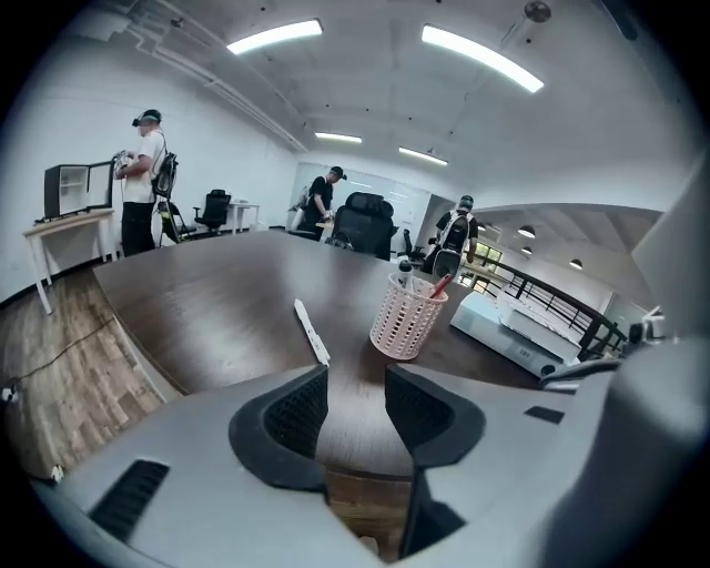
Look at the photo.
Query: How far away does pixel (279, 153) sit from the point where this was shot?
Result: About 3.77 meters.
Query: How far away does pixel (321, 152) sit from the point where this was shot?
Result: About 4.40 meters.
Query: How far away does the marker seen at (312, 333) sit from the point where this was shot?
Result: About 0.21 meters.
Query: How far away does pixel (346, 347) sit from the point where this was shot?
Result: About 0.22 meters.
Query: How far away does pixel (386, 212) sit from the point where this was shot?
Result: About 1.33 meters.
